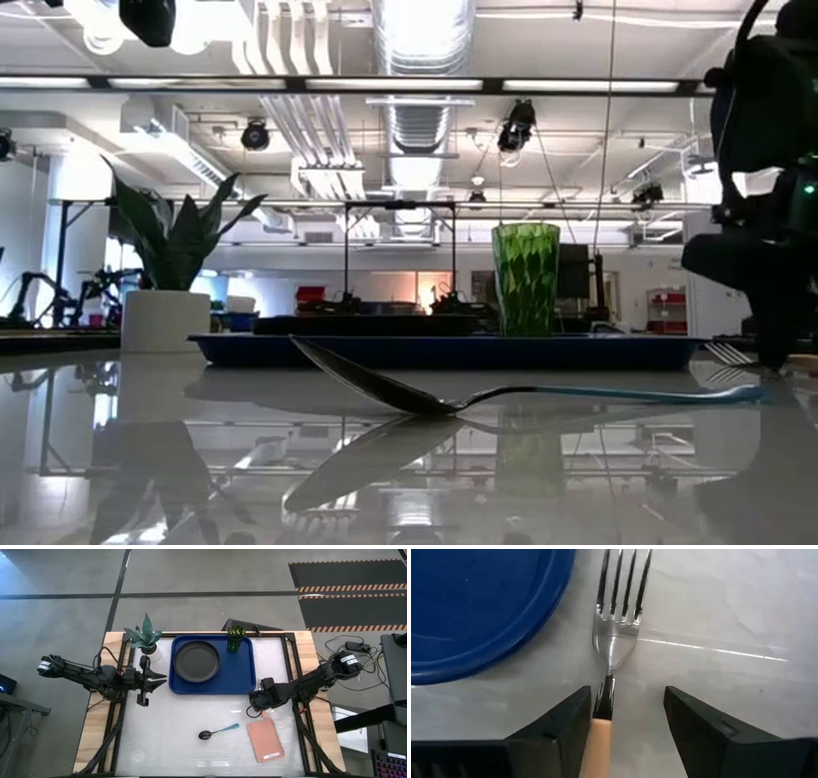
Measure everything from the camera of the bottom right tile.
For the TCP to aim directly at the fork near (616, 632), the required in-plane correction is 0.9 cm left and 3.4 cm up.
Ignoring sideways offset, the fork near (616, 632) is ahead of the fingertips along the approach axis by 1.0 cm.
